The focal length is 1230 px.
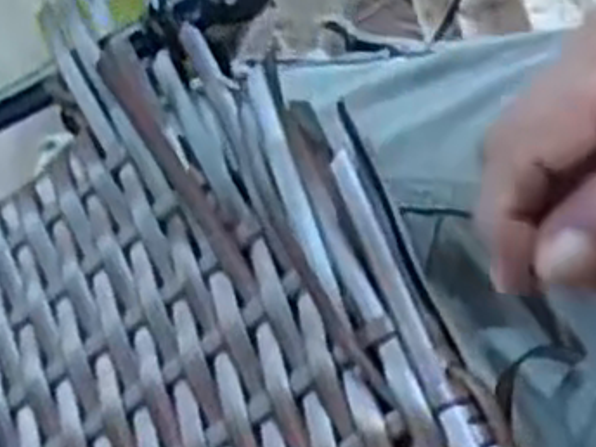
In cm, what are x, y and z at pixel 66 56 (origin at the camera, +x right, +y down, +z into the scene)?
(-7.5, -5.6, 42.2)

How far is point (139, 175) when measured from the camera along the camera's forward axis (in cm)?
38.6

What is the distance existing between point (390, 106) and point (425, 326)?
0.104 m

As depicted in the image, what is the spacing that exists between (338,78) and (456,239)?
0.235ft

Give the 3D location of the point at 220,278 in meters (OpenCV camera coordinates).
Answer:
(-0.021, 0.015, 0.355)

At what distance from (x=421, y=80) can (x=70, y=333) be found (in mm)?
135

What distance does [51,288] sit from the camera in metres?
0.391

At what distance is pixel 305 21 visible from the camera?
42.44 inches

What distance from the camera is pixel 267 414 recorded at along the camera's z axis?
332 mm

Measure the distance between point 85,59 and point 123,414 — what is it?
0.400 feet

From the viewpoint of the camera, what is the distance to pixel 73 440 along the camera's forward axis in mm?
363

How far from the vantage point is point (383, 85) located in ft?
1.332

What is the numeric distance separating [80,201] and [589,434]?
17.8cm

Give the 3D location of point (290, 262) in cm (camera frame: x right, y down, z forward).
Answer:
(-0.2, 1.1, 34.4)

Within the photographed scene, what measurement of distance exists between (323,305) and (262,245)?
0.030 metres

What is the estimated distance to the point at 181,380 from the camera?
0.351m

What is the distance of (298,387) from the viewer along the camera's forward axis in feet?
1.082

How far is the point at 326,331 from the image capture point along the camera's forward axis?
0.330m
